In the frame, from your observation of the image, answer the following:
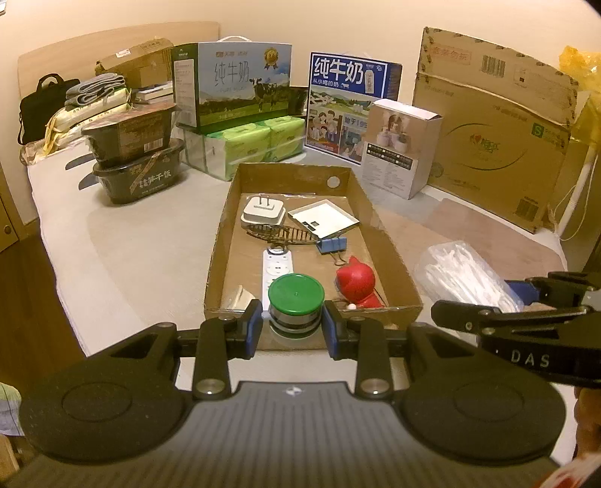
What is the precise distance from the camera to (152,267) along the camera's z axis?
14.04 inches

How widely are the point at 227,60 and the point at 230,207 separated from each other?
13.03 inches

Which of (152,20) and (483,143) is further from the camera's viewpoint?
(152,20)

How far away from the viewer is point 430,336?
0.084 meters

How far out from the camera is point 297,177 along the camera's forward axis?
0.514 m

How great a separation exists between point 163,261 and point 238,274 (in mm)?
115

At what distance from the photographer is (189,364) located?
0.246 meters

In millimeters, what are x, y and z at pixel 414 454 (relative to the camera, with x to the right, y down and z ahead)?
(23, 41, 37)

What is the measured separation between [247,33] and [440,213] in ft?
5.278

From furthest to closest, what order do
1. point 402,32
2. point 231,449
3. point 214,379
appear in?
point 402,32
point 214,379
point 231,449

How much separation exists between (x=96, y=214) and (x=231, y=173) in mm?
295

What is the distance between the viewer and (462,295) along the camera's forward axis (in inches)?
6.52

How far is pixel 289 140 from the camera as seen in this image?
0.659m

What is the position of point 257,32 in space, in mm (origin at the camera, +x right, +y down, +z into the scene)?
(-218, -1240, 1349)

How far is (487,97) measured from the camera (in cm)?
44.2

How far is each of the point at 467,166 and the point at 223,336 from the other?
66.1 centimetres

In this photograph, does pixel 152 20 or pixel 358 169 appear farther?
pixel 152 20

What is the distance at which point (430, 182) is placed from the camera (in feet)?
2.074

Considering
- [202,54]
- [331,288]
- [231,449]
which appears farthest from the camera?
[202,54]

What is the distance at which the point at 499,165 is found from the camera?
494 millimetres

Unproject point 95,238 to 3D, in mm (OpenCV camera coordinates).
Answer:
(-342, 1, 396)

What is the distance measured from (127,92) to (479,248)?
126.9cm

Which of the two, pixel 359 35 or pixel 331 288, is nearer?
pixel 331 288
